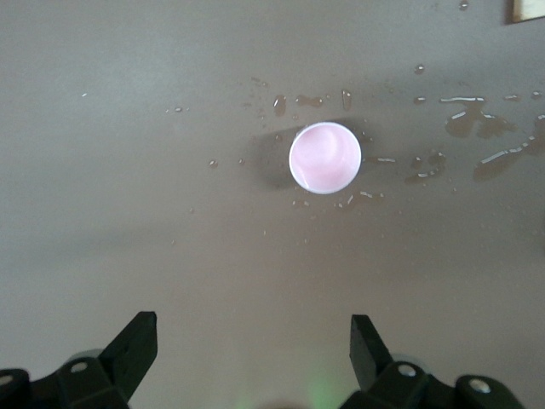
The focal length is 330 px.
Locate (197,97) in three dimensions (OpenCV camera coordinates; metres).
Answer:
(-0.096, -0.137, 0.409)

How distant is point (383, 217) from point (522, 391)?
1.500ft

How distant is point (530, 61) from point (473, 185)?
16.1 cm

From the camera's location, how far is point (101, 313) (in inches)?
20.74

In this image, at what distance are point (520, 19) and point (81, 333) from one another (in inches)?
29.61

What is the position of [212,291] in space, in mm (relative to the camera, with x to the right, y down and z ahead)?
(-98, 131, 515)

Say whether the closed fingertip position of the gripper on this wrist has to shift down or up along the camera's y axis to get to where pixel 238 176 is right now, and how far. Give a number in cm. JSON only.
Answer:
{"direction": "up", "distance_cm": 10.5}

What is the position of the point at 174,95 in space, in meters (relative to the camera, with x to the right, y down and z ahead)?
(-0.124, -0.139, 0.408)

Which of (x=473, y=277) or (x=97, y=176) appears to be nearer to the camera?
(x=97, y=176)

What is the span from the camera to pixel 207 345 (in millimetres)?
555

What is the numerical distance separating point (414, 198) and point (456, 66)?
175 mm

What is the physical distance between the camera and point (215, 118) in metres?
0.42

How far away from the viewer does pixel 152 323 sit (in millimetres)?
145

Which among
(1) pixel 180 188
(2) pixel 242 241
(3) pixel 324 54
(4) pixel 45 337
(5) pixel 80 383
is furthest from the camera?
(4) pixel 45 337

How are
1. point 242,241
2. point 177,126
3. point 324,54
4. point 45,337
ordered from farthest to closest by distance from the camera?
point 45,337 → point 242,241 → point 177,126 → point 324,54

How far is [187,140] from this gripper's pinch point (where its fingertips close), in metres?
0.32

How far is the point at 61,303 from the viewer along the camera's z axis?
51.9 cm

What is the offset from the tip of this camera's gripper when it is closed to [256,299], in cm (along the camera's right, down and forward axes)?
(-1.9, 8.2, 35.7)

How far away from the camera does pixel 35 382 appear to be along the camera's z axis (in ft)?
0.35

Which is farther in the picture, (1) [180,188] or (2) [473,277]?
(2) [473,277]

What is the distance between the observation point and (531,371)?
584 mm

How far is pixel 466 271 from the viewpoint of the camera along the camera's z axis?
1.663 feet

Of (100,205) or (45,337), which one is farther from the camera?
(45,337)

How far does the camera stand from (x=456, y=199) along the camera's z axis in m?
0.46

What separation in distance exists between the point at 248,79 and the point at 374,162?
0.20 metres

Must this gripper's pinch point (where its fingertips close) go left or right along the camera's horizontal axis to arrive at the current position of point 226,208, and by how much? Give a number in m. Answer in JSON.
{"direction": "left", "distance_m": 0.057}

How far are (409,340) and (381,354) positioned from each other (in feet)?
1.67
